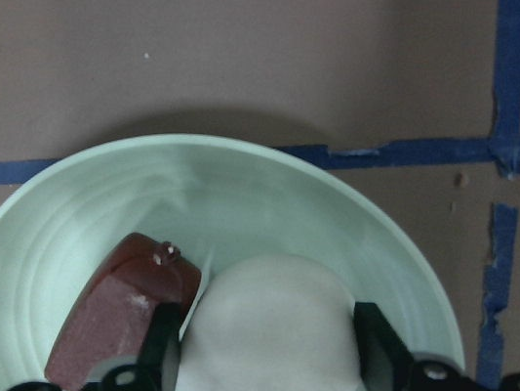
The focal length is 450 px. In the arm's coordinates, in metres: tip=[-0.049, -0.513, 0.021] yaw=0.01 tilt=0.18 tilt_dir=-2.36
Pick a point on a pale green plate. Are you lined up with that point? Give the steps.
Pale green plate: pixel (199, 193)
Where the gripper would land: (264, 328)
Error right in the image ≈ -0.027 m
Error up in the image ≈ 0.042 m
Image right, in the arm's axes = (cos(yaw), sin(yaw)) = (cos(0.01), sin(0.01)) = (1.000, 0.010)
Image up, in the arm's axes = (-sin(yaw), cos(yaw)) = (-0.010, 1.000)
Move = error right × image right + error up × image up = -0.027 × (1.000, 0.010) + 0.042 × (-0.010, 1.000) = (-0.027, 0.042) m
Goal = tip + move = (-0.049, -0.513) + (-0.027, 0.042) = (-0.076, -0.471) m
Length of the move = √((-0.027)² + 0.042²) = 0.050 m
Lined up (within 0.02 m)? 0.050 ≥ 0.02, so no
